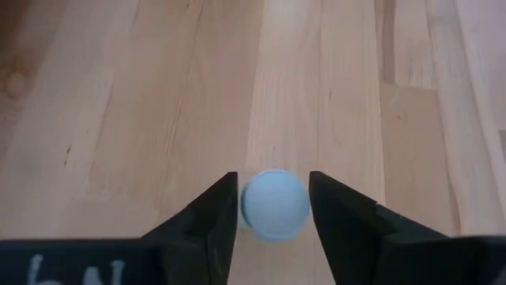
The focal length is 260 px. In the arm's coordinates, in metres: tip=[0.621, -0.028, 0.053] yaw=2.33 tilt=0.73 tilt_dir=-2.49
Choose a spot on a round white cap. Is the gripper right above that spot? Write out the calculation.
Round white cap: pixel (274, 205)
Going straight down, the gripper lands at: (277, 185)
Gap right in the image ≈ -0.004 m
Gap up in the image ≈ -0.010 m
Image right, in the arm's axes = (cos(yaw), sin(yaw)) = (cos(2.33), sin(2.33)) = (-0.688, 0.725)
Image up, in the arm's axes = (-sin(yaw), cos(yaw)) = (-0.725, -0.688)
Move = gap right × image right + gap up × image up = -0.004 × (-0.688, 0.725) + (-0.010) × (-0.725, -0.688) = (0.010, 0.004) m
New position = tip + move = (0.621, -0.028) + (0.010, 0.004) = (0.631, -0.024) m
Distance to move = √(0.010² + 0.004²) = 0.011 m
Lined up (within 0.02 m)? 0.011 < 0.02, so yes
